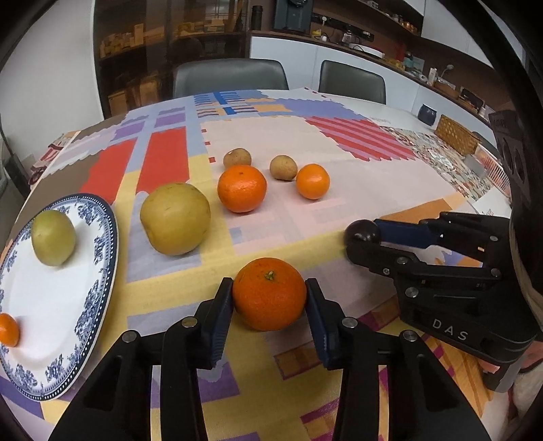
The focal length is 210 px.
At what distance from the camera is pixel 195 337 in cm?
7.0

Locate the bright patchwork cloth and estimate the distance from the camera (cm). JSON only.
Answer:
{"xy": [339, 146], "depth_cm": 28.1}

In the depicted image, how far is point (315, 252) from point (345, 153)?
186mm

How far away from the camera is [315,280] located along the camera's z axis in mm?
112

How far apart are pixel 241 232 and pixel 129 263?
9.1cm

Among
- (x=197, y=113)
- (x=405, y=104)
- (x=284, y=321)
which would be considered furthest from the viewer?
(x=405, y=104)

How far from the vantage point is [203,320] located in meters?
0.08

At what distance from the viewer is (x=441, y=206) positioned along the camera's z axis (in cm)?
21.6

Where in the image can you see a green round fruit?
(53, 237)

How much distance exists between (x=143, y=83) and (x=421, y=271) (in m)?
1.36

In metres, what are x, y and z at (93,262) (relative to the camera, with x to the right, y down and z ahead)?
(-0.134, 0.024, 0.116)

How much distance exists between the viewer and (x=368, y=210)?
0.19 m

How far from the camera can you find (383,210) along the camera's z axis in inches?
7.58

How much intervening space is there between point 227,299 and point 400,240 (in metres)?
0.14

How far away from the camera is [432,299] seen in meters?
0.07

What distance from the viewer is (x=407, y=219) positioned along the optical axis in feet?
0.61

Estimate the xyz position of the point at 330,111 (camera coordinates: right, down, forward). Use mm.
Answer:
(144, -283, 420)

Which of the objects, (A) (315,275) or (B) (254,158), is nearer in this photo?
(A) (315,275)

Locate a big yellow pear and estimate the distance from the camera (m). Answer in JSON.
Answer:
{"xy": [174, 219], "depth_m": 0.113}

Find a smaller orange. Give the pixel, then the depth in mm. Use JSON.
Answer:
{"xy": [312, 181], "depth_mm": 172}

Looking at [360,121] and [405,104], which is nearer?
[360,121]
